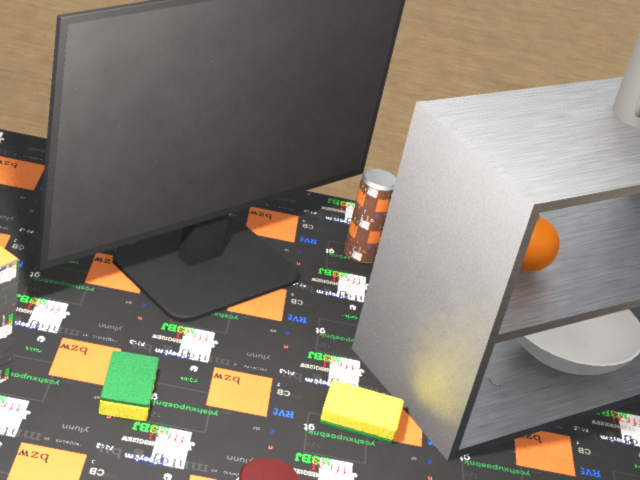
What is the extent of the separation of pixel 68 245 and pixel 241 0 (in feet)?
1.19

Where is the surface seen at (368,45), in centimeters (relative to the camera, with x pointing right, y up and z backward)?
(6.6, 26.3, -172.0)

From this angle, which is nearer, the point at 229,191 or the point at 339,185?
the point at 229,191

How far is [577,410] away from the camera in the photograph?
1.64 m

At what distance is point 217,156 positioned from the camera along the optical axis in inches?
64.48

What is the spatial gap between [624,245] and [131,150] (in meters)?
0.64

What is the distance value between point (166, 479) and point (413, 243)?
1.308ft

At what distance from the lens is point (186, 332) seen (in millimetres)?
1635

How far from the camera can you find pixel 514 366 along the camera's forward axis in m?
1.69

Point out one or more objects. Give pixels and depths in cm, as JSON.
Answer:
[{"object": "sponge", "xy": [128, 385], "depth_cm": 148.9}]

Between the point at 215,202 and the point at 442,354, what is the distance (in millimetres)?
384

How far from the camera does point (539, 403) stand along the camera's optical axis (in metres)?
1.63

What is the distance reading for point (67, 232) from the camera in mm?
1531

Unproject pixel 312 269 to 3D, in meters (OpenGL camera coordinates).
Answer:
(-0.011, -0.042, -1.804)

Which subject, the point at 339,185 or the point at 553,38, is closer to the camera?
the point at 339,185

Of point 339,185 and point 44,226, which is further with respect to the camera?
point 339,185

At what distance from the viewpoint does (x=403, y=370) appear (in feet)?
5.18

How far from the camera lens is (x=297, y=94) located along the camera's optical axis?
66.02 inches
